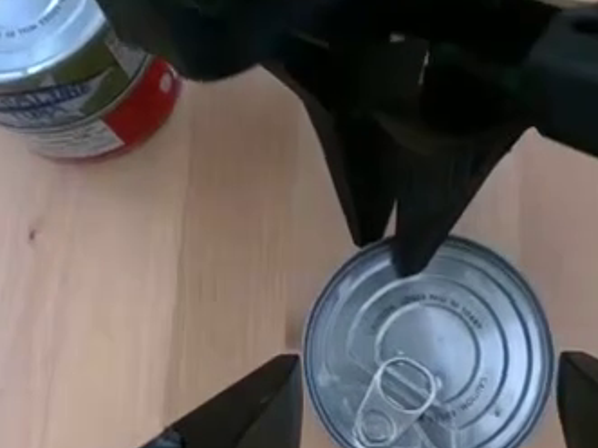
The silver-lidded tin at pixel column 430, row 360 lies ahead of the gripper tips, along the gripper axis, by 8 cm.
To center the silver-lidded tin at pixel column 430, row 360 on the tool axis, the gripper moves 1 cm to the right and 4 cm down.
